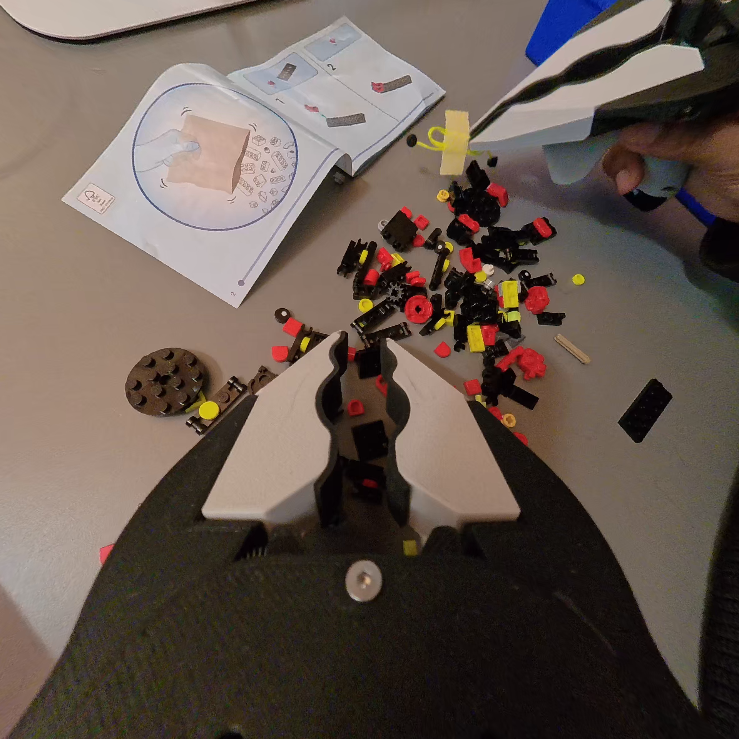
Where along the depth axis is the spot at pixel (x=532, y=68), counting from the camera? The depth is 0.297 m.
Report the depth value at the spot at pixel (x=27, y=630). I'd estimate 0.107 m.
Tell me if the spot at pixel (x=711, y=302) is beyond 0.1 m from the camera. yes
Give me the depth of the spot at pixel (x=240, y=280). Its depth is about 0.161 m.
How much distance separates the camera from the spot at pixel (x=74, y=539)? The depth is 0.117 m.
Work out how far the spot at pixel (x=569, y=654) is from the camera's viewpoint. Estimated at 0.043 m.
